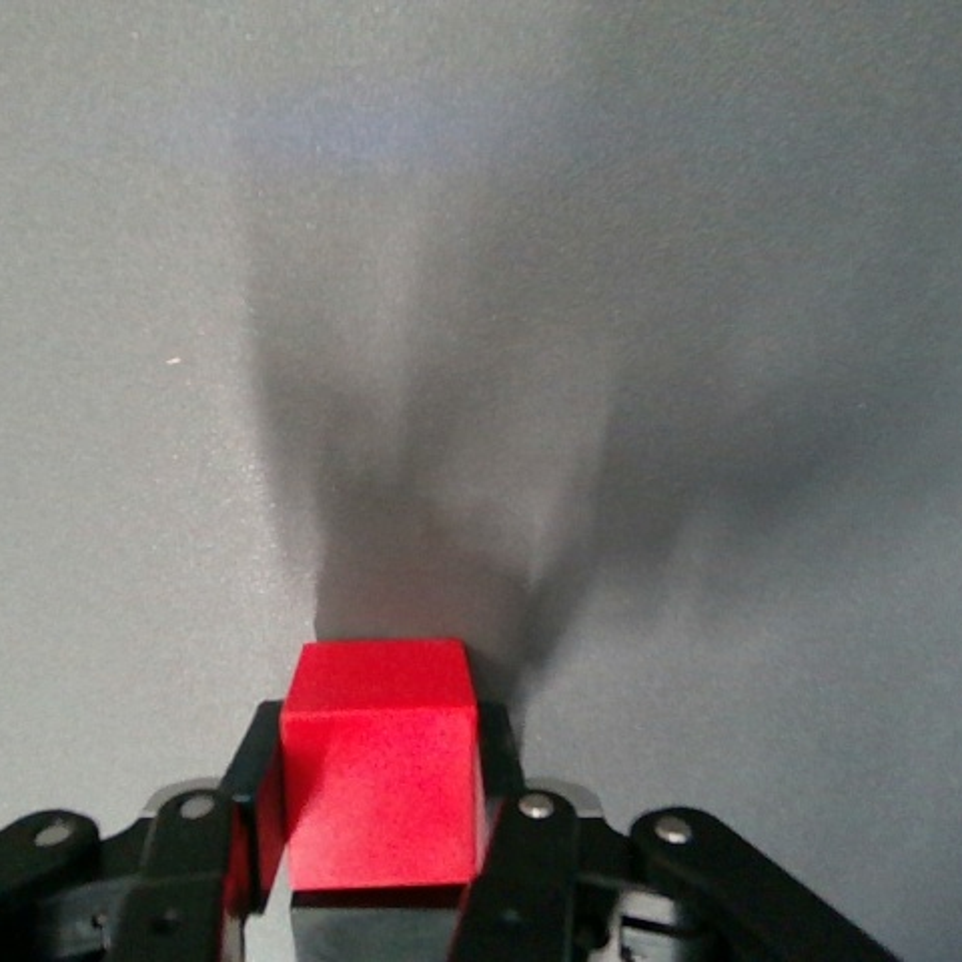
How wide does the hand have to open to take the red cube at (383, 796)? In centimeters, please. 3.4 cm, roughly.
